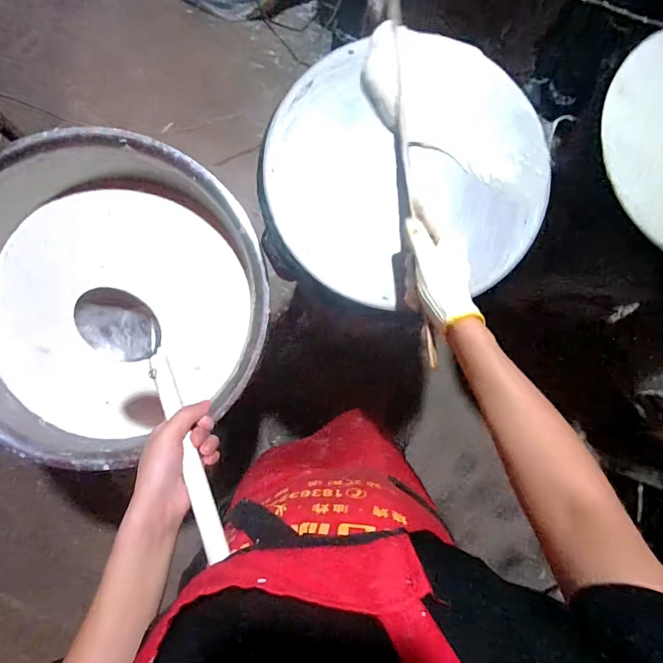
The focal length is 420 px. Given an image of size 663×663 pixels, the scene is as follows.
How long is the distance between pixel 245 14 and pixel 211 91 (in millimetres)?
255

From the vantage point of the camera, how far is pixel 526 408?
1.251ft

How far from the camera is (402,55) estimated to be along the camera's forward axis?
579 mm

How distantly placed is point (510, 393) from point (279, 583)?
259 mm

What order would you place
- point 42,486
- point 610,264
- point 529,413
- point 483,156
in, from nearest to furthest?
1. point 529,413
2. point 483,156
3. point 610,264
4. point 42,486

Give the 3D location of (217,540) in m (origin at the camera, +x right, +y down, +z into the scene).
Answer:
(-0.104, 0.191, 0.382)

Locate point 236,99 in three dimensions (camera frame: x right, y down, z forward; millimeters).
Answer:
(-320, -775, 1438)

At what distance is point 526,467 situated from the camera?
0.363m

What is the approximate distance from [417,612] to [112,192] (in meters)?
0.787

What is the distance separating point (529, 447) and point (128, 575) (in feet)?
1.183

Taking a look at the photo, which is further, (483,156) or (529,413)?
(483,156)

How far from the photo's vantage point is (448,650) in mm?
209

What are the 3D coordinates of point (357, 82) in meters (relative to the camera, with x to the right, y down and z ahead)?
(0.033, -0.329, 0.570)

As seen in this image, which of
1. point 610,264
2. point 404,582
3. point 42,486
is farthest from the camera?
point 42,486

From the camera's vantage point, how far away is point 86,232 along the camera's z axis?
28.85 inches

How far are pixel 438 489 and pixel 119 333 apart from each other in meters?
1.108

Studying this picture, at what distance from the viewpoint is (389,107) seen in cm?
54.4

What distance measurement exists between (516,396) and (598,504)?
0.103m

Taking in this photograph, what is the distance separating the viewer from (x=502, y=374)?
40.2 centimetres

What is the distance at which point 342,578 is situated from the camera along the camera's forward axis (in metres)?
0.255

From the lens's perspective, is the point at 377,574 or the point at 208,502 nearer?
the point at 377,574

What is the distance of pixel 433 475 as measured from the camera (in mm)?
1312

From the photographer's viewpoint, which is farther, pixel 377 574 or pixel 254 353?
pixel 254 353
